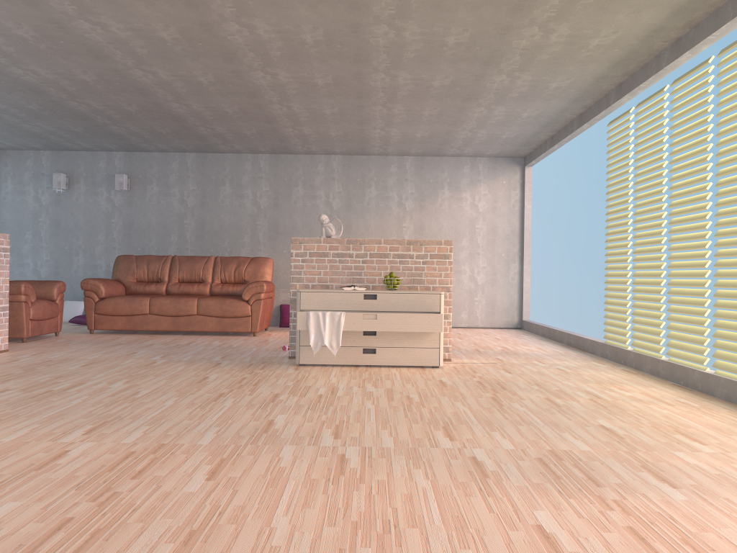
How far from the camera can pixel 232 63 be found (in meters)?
5.28

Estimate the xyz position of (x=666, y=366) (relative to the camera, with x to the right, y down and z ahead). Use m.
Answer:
(2.19, 0.66, 4.69)

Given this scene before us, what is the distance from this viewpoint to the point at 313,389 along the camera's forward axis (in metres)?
4.06

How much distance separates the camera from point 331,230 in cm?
561

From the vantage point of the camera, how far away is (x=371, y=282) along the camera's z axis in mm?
5555

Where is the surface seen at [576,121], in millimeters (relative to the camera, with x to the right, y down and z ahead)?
(2235, -1664, 6846)

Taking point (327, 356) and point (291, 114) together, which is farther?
point (291, 114)

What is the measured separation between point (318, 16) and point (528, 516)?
3.51 m

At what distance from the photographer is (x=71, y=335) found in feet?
23.8

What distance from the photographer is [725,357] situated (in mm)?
3976

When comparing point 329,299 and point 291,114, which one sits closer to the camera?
point 329,299

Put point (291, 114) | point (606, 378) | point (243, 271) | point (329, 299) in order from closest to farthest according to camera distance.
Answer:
point (606, 378), point (329, 299), point (291, 114), point (243, 271)

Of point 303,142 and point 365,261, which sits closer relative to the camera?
point 365,261

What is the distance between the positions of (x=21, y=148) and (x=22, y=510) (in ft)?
28.0

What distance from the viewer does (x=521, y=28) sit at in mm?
4442

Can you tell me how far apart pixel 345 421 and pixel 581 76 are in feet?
12.7

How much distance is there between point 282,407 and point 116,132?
5.78m

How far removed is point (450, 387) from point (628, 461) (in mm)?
1751

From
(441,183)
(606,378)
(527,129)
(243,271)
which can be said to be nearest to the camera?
(606,378)

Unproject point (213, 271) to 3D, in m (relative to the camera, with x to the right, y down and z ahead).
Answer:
(-1.99, -0.07, 8.21)

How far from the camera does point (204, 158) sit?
9.21m

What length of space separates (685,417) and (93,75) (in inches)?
211

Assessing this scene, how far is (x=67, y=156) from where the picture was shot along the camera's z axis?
9.22 meters
